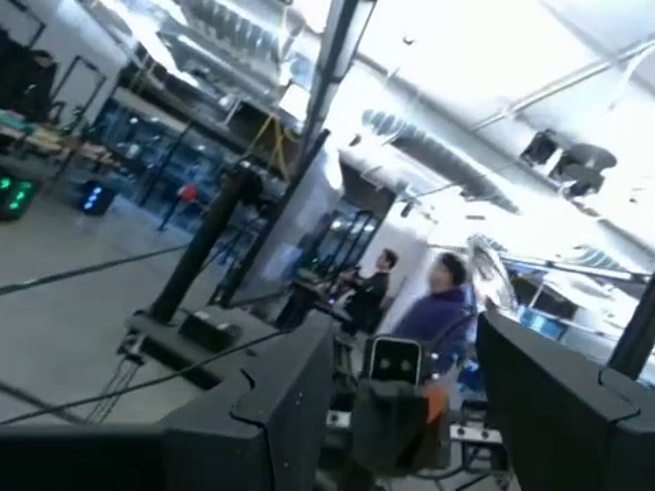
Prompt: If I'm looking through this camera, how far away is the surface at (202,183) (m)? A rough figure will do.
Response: Its depth is about 5.2 m.

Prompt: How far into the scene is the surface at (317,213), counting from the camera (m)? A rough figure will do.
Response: 1.3 m or so.

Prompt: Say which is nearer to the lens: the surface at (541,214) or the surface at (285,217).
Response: The surface at (285,217) is in front.

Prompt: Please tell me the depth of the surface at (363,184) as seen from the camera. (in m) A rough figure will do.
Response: Estimated at 4.9 m.

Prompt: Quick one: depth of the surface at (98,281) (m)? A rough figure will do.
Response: Its depth is about 3.8 m.

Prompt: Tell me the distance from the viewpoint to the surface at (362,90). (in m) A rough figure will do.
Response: 4.2 m from the camera.

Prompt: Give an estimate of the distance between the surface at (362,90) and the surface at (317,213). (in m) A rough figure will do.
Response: Looks like 3.2 m.

